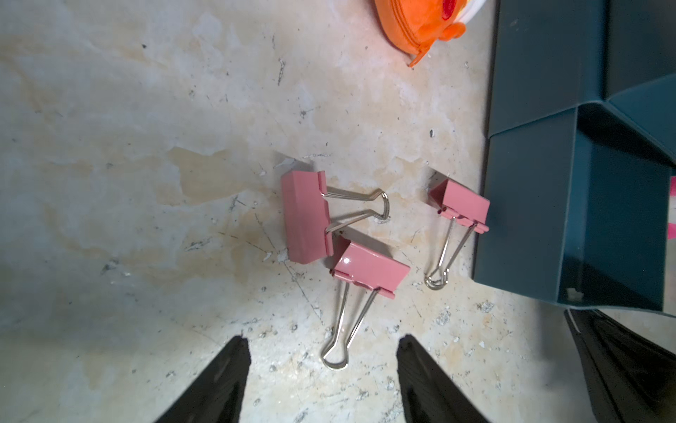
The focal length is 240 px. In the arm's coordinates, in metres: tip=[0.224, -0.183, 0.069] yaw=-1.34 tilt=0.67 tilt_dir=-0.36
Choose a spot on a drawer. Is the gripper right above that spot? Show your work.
Drawer: at (525, 204)
Going straight down, the gripper lands at: (290, 304)
Offset right in the image ≈ 0.177 m
Offset up in the image ≈ 0.061 m
Image right, in the arm's axes = (cos(yaw), sin(yaw)) = (cos(-1.34), sin(-1.34)) = (0.229, -0.973)
Image up, in the arm's axes = (-sin(yaw), cos(yaw)) = (0.973, 0.229)
Move = offset right * image right + offset up * image up = 0.177 * (0.229, -0.973) + 0.061 * (0.973, 0.229) = (0.100, -0.158) m
New position = tip + move = (0.224, -0.183) + (0.100, -0.158) = (0.324, -0.341) m
Length of the move = sqrt(0.100^2 + (-0.158)^2) = 0.187 m
Lined up (within 0.02 m)? 0.187 >= 0.02, so no
